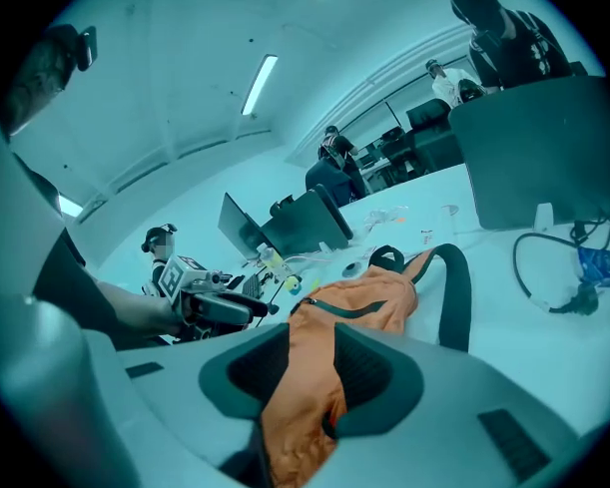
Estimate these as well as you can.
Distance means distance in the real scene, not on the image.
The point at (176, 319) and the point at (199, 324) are 4.0 centimetres apart.
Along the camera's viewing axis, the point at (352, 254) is 49.1 centimetres out.
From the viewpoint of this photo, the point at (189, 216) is 233.9 centimetres away.
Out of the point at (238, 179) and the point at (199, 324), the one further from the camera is the point at (238, 179).
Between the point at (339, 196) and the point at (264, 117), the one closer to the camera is the point at (339, 196).
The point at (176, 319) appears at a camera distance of 18.8 centimetres.
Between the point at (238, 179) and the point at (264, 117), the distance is 177.1 centimetres.
